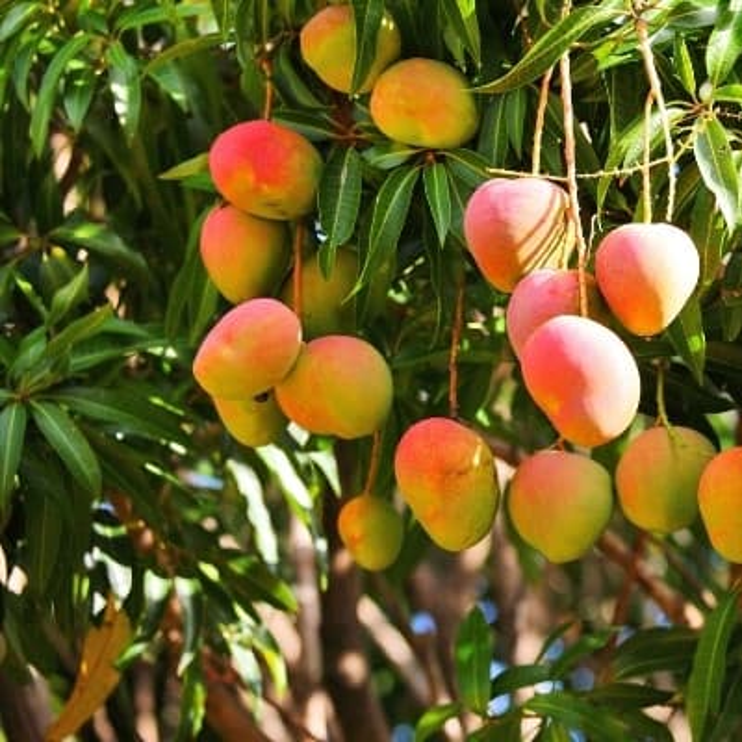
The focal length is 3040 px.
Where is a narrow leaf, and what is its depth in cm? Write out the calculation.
Location: (709, 666)
Endpoints: (694, 737), (728, 592)
Apparent span = √((728 - 694)² + (737 - 592)²) = 149 px
True span ≈ 12.6 cm
Depth = focal length · true span / apparent span = 3040 · 12.6 / 149 = 257.1 cm
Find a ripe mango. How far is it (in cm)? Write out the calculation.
Location: (447, 481)
Endpoints: (423, 420), (472, 544)
Apparent span = √((472 - 423)² + (544 - 420)²) = 133 px
True span ≈ 10.1 cm
Depth = focal length · true span / apparent span = 3040 · 10.1 / 133 = 230.9 cm
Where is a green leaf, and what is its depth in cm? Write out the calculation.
Location: (388, 221)
Endpoints: (355, 290), (409, 166)
Apparent span = √((409 - 355)² + (290 - 166)²) = 135 px
True span ≈ 10.7 cm
Depth = focal length · true span / apparent span = 3040 · 10.7 / 135 = 240.9 cm
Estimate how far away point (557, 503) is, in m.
2.288
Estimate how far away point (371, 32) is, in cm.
238.7
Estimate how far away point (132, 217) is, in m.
3.151
